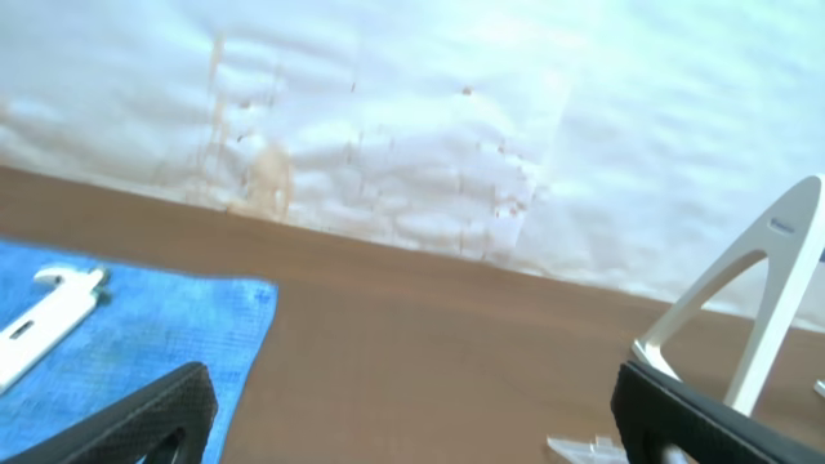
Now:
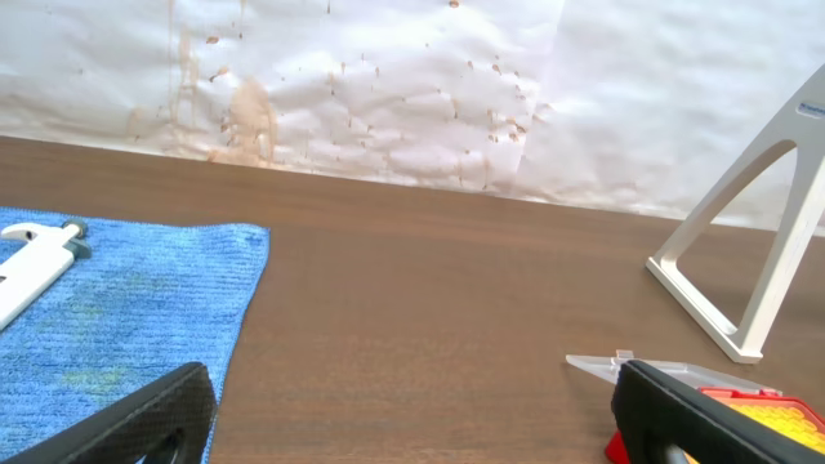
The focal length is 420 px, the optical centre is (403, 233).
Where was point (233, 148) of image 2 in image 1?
[250, 202]
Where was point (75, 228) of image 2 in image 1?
[99, 275]
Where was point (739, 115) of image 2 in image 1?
[726, 209]
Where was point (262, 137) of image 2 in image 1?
[278, 194]
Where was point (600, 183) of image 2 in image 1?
[593, 262]
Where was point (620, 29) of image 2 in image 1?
[617, 125]
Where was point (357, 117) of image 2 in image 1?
[369, 183]
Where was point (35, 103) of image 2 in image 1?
[75, 147]
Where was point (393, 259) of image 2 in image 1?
[391, 326]
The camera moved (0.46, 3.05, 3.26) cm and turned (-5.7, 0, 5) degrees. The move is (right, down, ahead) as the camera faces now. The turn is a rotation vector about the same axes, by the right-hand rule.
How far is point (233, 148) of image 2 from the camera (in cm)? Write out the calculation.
In image 1: (250, 202)
Lens distortion: small
Without the rotation = (250, 202) rotated by (5.7, 0, -5) degrees = (244, 173)
Shift in y = 173 − 148 = 25 px
Pixels from centre = 173 − 233 = -60 px
Depth = (focal length × move down − pixels from centre × move ahead) / shift = (420 × 3.05 − (-60) × 3.26) / 25 = (1281 − (-195.6)) / 25 = 1476.6 / 25 = 59.1 cm
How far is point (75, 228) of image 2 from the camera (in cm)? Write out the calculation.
In image 1: (99, 275)
Lens distortion: small
Without the rotation = (99, 275) rotated by (5.7, 0, -5) degrees = (104, 259)
Shift in y = 259 − 228 = 31 px
Pixels from centre = 259 − 233 = 26 px
Depth = (focal length × move down − pixels from centre × move ahead) / shift = (420 × 3.05 − 26 × 3.26) / 31 = (1281 − 84.76) / 31 = 1196.24 / 31 = 38.6 cm
